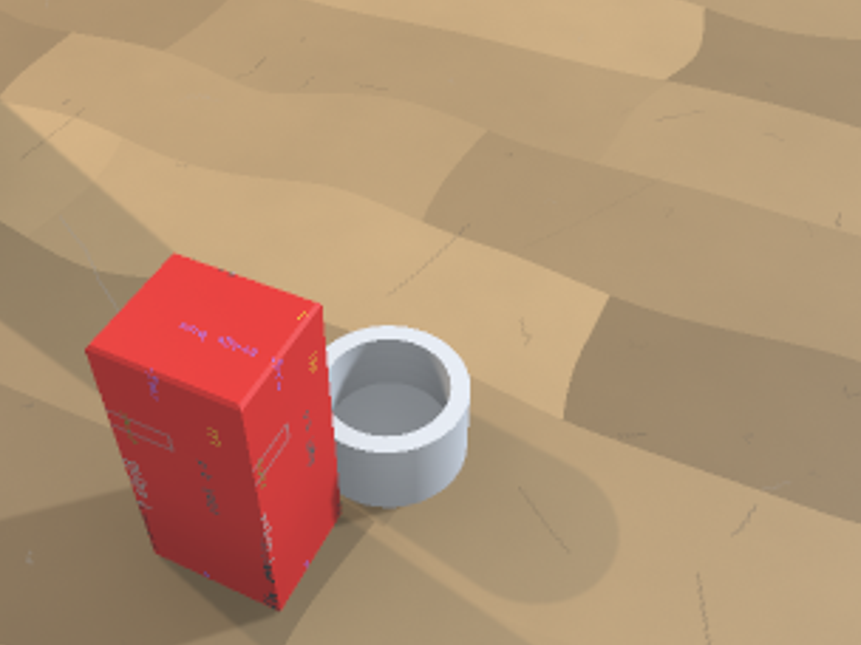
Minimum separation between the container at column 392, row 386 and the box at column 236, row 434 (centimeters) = 0.5
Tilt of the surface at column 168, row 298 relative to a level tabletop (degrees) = 0
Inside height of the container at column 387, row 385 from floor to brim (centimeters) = 1.7
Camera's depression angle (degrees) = 46
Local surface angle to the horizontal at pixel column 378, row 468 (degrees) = 90
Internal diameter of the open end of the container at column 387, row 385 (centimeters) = 3.1
